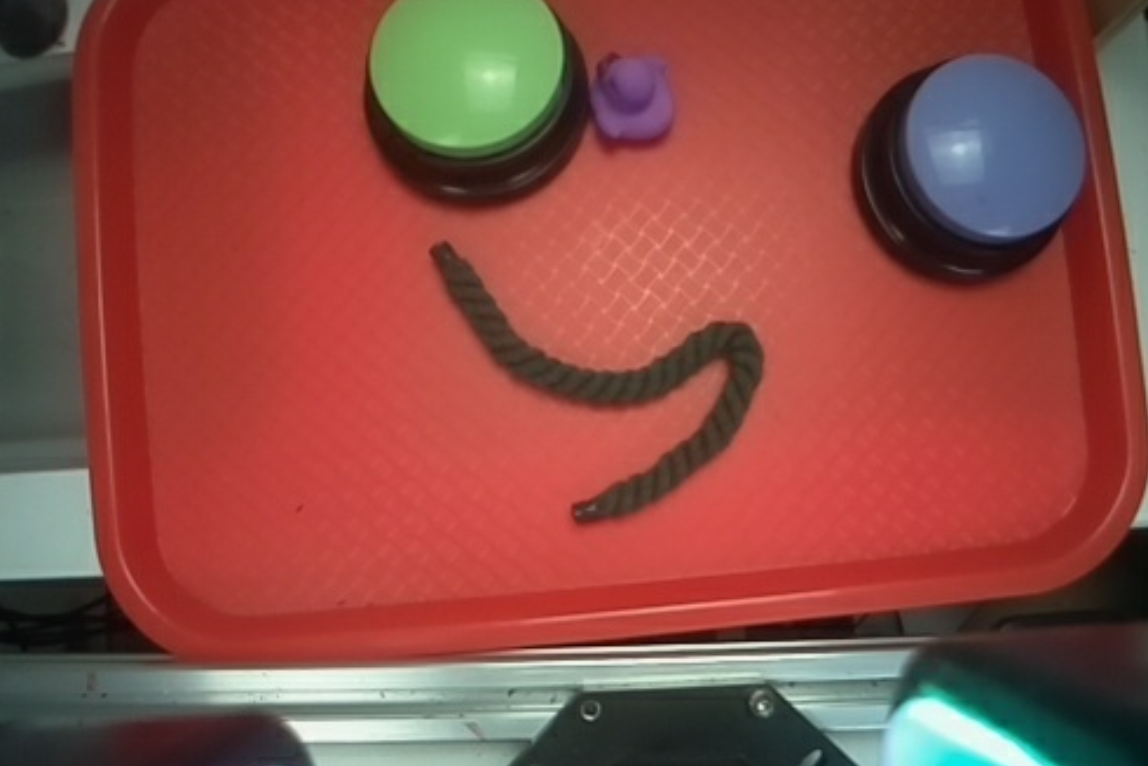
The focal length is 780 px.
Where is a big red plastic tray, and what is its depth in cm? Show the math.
Position in the image: (228, 500)
Edge pixels: (80, 297), (1124, 250)
Size in the image = sqrt((1124 - 80)^2 + (297 - 250)^2) = 1045 px
Physical size ≈ 40.9 cm
Depth = focal length * physical size / size in the image = 780 * 40.9 / 1045 = 30.5 cm
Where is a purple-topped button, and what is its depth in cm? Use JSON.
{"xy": [985, 146], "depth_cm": 27.2}
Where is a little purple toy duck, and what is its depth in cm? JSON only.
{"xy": [636, 97], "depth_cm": 28.0}
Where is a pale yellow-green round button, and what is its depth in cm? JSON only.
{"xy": [469, 69], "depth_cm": 26.6}
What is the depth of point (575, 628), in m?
0.287
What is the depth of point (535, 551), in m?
0.296
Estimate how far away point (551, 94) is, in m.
0.272
